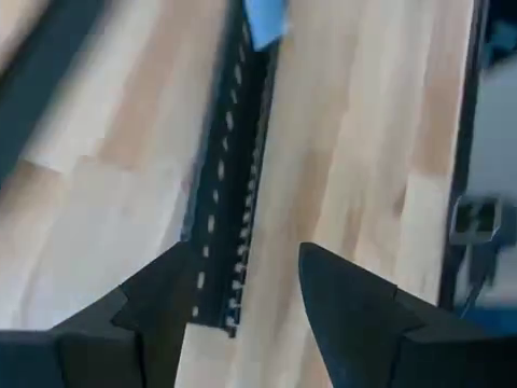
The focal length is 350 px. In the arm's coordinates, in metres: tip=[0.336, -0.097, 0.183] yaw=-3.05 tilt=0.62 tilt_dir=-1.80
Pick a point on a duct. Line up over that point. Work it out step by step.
Duct: at (224, 205)
Where the gripper would land: (172, 273)
Error right in the picture ≈ 0.044 m
Error up in the picture ≈ 0.059 m
Picture right, in the arm's axes = (cos(yaw), sin(yaw)) = (cos(-3.05), sin(-3.05)) = (-0.996, -0.091)
Picture up, in the arm's axes = (-sin(yaw), cos(yaw)) = (0.091, -0.996)
Move = error right × picture right + error up × picture up = 0.044 × (-0.996, -0.091) + 0.059 × (0.091, -0.996) = (-0.038, -0.063) m
Goal = tip + move = (0.336, -0.097) + (-0.038, -0.063) = (0.298, -0.160) m
Length of the move = √((-0.038)² + (-0.063)²) = 0.074 m
Already lined up (within 0.02 m)? 0.074 ≥ 0.02, so no
